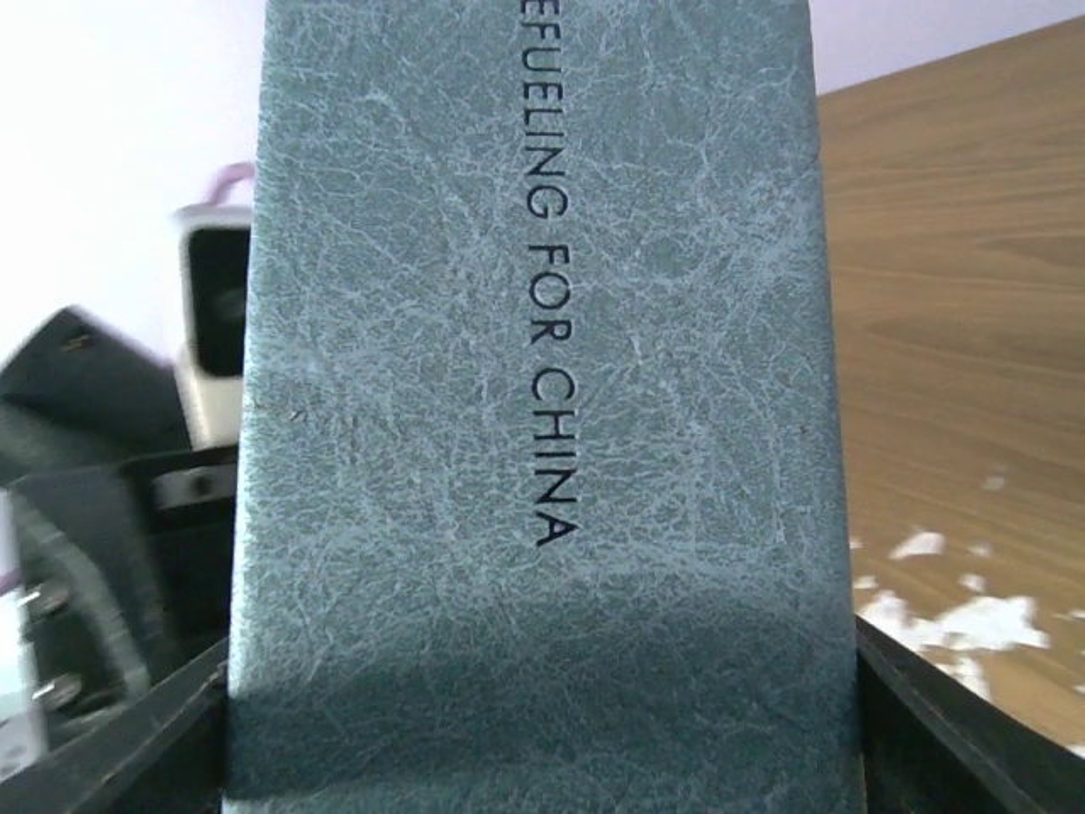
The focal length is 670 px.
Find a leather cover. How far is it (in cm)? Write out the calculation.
Location: (539, 572)
Endpoints: (244, 407), (834, 407)
Size in pixels = 834 - 244 = 590 px
True size ~ 6.3 cm
Depth = focal length * true size / size in pixels = 670 * 6.3 / 590 = 7.2 cm
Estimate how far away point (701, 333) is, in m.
0.07
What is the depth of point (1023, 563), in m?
0.33
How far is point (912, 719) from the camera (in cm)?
6.5
